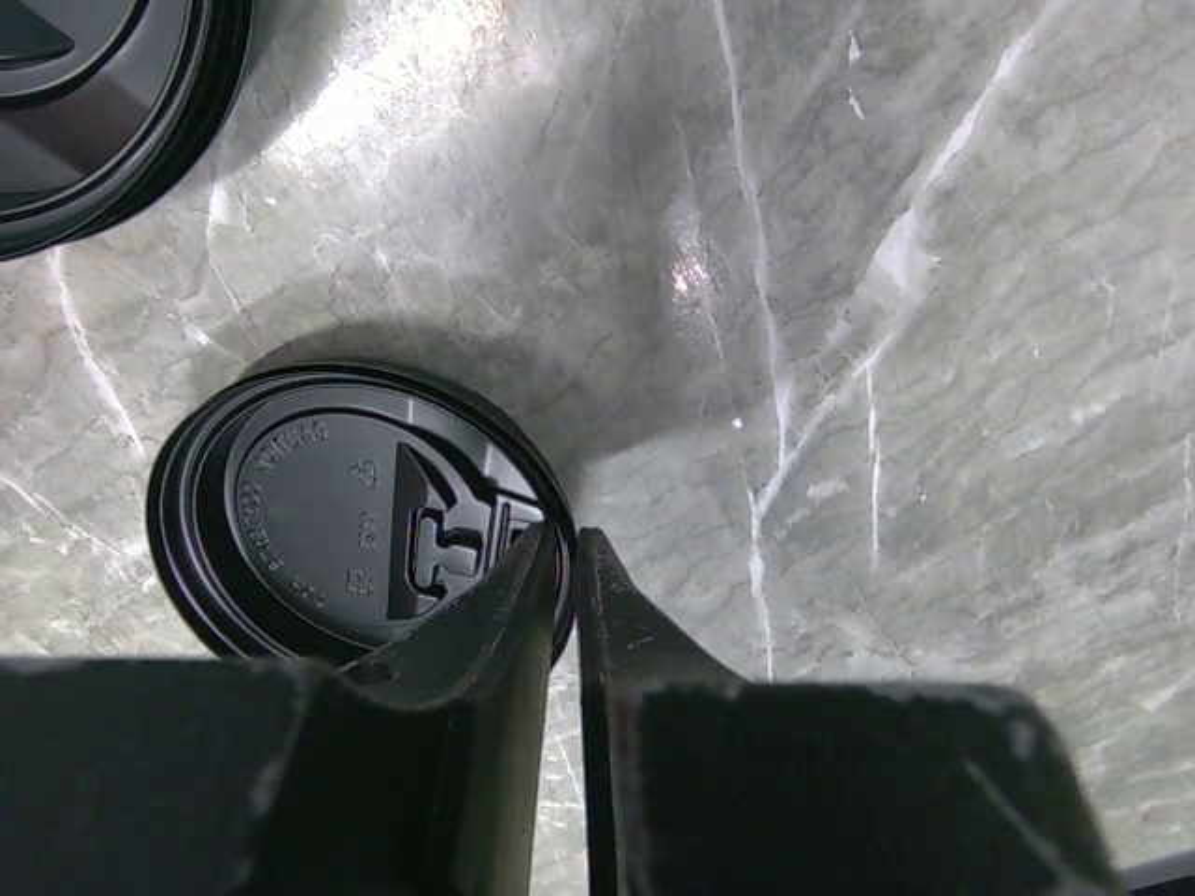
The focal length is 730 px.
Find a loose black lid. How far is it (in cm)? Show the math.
Location: (318, 504)
Edges: (146, 512), (568, 512)
Span in pixels = 568 - 146 = 422 px
True span ≈ 9.6 cm
Depth = focal length * true span / span in pixels = 730 * 9.6 / 422 = 16.6 cm
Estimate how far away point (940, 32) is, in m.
0.124
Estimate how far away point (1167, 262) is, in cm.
14.5
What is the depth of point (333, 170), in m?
0.135
